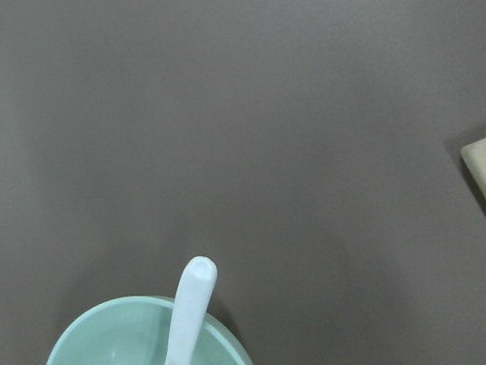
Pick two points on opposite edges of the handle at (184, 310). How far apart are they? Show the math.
Actual span ≈ 1.5 cm
Edges: (174, 307), (203, 316)
Span in pixels = √((203 - 174)² + (316 - 307)²) = 30 px
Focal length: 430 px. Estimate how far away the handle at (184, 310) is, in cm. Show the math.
Depth = focal length × actual span / span in pixels = 430 × 1.5 / 30 = 21.5 cm
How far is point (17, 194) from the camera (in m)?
0.341
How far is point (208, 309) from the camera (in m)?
0.279
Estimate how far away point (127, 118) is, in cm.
31.5
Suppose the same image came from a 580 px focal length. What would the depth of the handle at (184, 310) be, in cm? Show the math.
Depth = focal length × actual span / span in pixels = 580 × 1.5 / 30 = 29.0 cm
